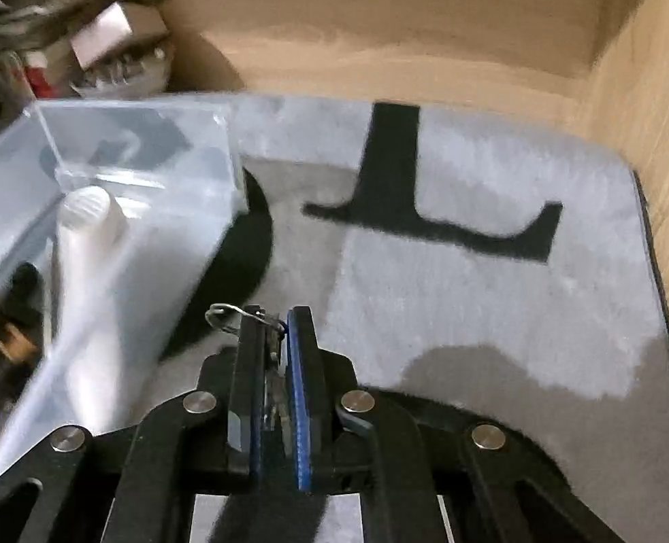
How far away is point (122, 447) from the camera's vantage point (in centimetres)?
7.1

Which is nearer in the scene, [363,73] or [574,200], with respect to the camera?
[574,200]

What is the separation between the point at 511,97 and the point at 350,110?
0.16 metres

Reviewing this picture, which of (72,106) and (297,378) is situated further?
(72,106)

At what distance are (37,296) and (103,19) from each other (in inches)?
9.81

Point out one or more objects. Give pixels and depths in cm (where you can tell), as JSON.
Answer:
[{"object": "grey mat", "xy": [485, 311], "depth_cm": 20.7}, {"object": "keys", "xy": [274, 345]}]

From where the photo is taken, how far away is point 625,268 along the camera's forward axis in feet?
0.69

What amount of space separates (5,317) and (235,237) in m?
0.14

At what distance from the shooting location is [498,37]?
0.30 meters

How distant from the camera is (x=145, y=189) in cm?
24.5

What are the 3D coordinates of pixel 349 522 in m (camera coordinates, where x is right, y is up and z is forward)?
(0.009, -0.099, 0.144)

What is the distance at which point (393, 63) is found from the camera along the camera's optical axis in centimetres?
34.1

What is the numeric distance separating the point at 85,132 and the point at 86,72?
0.438ft

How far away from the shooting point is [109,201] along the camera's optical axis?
201 millimetres

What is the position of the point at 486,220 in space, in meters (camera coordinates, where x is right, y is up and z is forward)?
(0.094, 0.029, 0.246)

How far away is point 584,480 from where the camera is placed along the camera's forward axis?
14.7 centimetres

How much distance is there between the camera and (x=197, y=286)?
21.3 centimetres

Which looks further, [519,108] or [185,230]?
[519,108]
